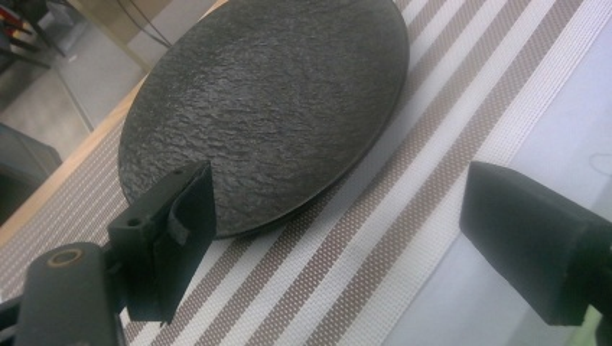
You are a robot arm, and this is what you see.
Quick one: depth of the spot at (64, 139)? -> 184.2 cm
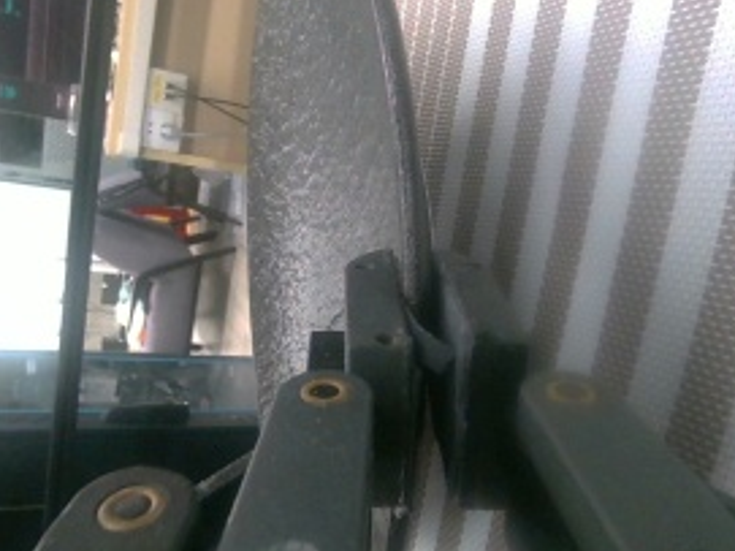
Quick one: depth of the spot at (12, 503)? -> 105.3 cm
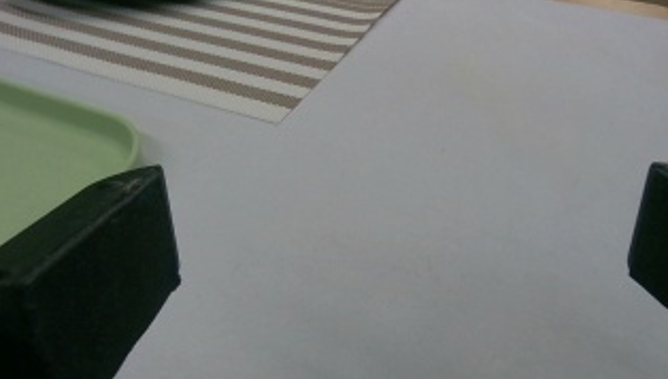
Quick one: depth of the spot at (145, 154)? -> 22.0 cm
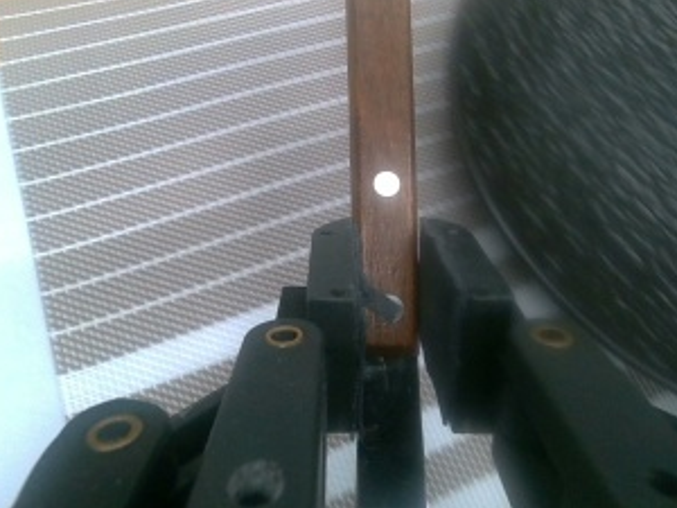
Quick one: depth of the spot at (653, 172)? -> 16.6 cm
